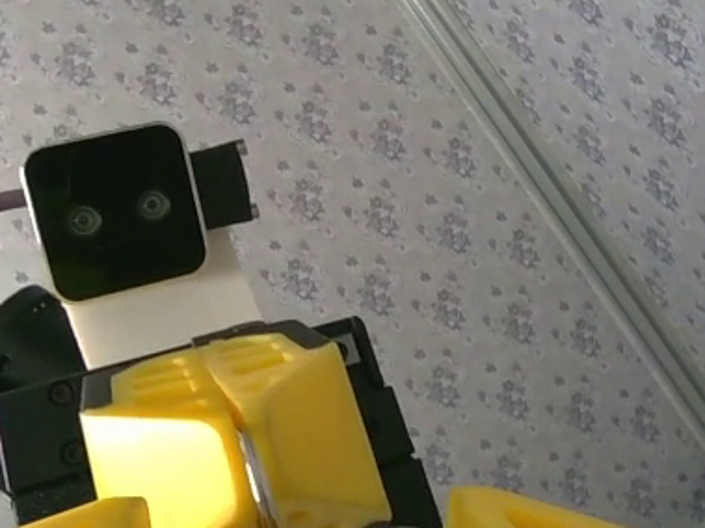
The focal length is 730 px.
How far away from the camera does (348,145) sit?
32.04 inches

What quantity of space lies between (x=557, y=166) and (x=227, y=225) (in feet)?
2.292

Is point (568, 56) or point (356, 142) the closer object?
point (568, 56)

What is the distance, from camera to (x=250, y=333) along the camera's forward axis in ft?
0.593

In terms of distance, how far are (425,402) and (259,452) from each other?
73.6 centimetres

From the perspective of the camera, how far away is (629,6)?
24.05 inches

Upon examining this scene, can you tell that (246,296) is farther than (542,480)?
No

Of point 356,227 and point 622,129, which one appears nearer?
point 622,129

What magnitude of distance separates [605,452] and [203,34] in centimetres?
66.7

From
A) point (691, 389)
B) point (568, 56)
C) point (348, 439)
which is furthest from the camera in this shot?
point (691, 389)

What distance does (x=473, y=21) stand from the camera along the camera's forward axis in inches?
31.50

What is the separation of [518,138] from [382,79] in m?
0.168

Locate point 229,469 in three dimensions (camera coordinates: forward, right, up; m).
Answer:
(0.108, -0.018, -0.031)

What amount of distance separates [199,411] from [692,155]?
2.131ft

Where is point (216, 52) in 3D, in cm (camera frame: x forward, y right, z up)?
(77.8, -14.9, 23.0)

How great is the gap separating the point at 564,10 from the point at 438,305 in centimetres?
33.6

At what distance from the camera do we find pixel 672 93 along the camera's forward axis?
0.635m

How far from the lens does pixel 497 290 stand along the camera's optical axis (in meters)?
0.854

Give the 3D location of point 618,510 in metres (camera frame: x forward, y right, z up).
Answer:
(0.888, 0.312, -0.291)

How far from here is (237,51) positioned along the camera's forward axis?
0.784 m

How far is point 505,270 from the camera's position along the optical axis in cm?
85.7

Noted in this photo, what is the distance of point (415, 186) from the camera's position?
83.2cm

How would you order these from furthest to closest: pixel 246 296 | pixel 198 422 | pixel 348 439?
pixel 246 296, pixel 348 439, pixel 198 422
